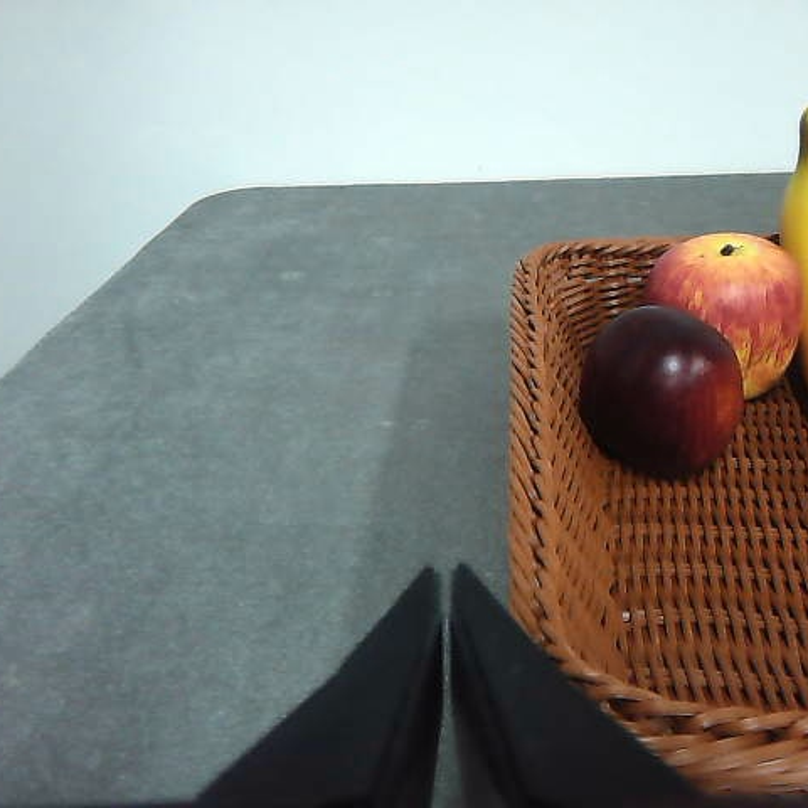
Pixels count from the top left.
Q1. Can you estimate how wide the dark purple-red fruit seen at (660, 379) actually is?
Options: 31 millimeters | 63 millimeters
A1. 63 millimeters

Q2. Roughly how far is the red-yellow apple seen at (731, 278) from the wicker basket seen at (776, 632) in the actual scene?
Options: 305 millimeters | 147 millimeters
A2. 147 millimeters

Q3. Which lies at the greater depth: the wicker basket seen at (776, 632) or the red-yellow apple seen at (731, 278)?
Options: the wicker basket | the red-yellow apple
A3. the red-yellow apple

